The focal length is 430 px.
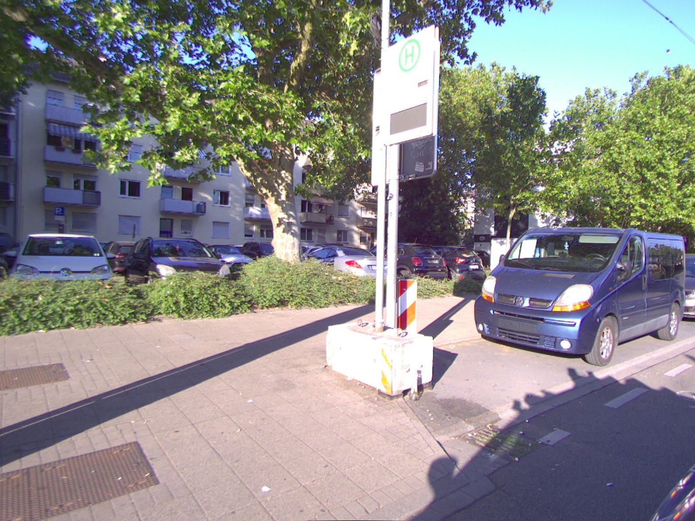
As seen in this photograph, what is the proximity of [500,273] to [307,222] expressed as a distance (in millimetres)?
38209

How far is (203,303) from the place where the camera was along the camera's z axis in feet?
25.3

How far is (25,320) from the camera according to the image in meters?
6.13

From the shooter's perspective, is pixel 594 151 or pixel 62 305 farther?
pixel 594 151

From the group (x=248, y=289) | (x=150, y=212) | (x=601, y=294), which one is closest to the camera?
(x=601, y=294)

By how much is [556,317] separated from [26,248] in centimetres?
1117

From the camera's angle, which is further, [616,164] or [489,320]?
[616,164]

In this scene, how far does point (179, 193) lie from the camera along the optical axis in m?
36.9

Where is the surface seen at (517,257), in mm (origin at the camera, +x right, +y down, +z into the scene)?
(2828, -43, 7113)

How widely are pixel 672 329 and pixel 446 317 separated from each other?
3.98 metres

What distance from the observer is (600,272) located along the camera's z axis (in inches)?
230

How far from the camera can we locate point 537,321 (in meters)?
5.68

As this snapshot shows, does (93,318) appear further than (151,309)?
No

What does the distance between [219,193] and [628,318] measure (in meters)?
41.9

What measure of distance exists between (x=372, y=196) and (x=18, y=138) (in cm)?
3145

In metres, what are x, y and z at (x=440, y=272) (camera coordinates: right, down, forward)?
(3.10, 0.36, 14.24)

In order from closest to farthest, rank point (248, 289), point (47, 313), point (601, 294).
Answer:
point (601, 294) < point (47, 313) < point (248, 289)

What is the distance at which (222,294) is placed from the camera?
7.99 m

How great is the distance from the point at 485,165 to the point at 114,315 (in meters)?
15.0

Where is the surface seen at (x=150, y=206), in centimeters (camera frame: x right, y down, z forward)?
(-1604, -423, 3555)

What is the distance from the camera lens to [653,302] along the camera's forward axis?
696cm

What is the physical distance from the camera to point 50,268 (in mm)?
7992

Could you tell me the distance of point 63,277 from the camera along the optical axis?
7.97 meters
